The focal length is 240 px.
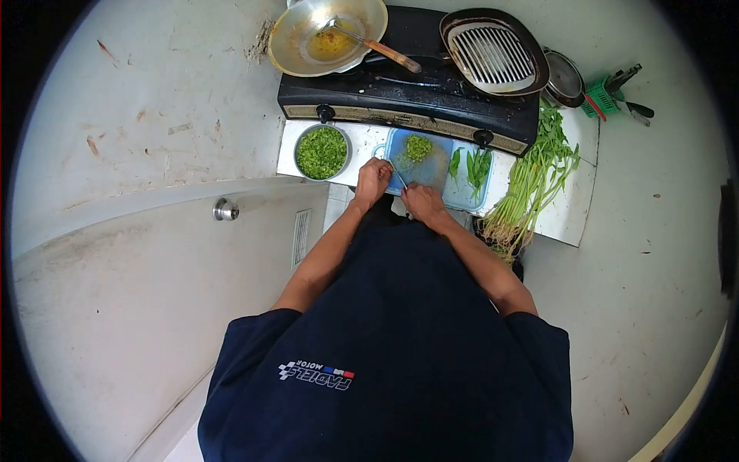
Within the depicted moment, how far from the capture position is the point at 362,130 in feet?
2.122

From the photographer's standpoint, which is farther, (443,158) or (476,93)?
(443,158)

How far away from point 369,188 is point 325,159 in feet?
0.556

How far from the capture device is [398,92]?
1.620 ft

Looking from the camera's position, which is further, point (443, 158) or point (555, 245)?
point (555, 245)

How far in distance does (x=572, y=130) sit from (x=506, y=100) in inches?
14.04

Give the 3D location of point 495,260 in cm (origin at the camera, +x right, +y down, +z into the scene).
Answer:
(22.0, 3.8, 39.2)

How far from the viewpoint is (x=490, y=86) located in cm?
42.8

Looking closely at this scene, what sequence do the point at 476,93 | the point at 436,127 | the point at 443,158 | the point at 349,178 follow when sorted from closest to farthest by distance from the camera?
the point at 476,93 < the point at 436,127 < the point at 443,158 < the point at 349,178

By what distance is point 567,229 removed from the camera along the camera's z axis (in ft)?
2.058

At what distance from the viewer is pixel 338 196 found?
1.659 metres

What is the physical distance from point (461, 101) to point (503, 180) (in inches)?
11.00

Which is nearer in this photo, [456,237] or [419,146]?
[456,237]

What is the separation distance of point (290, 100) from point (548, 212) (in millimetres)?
855

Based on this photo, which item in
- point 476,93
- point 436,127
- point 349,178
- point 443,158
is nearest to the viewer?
point 476,93

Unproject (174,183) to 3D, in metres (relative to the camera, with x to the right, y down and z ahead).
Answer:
(-0.398, -0.113, 0.334)

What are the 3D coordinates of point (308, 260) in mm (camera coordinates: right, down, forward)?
(-124, 38, 430)

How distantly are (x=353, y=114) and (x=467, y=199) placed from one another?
1.303ft

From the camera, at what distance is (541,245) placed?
2.818 feet

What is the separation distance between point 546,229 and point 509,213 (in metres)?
0.179

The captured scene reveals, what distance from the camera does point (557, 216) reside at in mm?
620

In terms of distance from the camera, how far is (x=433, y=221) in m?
0.535

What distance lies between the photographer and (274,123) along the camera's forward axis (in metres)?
0.622
